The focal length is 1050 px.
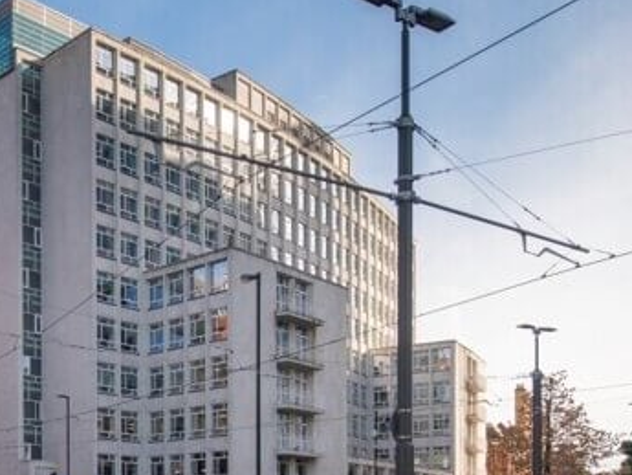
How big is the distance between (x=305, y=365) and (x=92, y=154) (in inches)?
812

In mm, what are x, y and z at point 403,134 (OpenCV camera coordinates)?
(1498, -1778, 18644)

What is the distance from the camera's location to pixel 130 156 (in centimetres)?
7545

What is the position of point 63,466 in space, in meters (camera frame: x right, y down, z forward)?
(-17.07, 15.52, 69.62)

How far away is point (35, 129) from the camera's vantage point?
7575 cm

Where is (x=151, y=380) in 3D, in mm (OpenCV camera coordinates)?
(-11622, 10087, 73431)

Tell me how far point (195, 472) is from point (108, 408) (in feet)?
24.4

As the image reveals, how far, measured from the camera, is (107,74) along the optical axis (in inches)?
2924

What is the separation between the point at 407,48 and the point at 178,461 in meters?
55.7

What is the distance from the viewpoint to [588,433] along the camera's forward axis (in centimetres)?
7731

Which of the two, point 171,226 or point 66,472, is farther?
point 171,226

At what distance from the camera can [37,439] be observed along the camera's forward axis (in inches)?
2811

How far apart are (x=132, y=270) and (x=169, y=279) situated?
10.3ft

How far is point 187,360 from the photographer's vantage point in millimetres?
71116

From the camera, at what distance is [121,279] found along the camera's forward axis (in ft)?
241

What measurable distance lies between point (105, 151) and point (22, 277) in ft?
35.2

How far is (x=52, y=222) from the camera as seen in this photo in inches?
2903

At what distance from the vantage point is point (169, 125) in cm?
7925

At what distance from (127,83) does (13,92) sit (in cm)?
831
